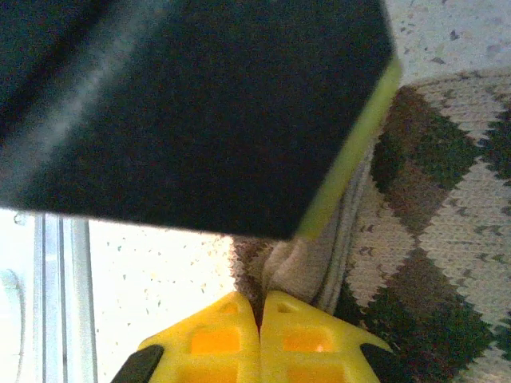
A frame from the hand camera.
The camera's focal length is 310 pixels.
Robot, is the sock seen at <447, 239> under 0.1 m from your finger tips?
yes
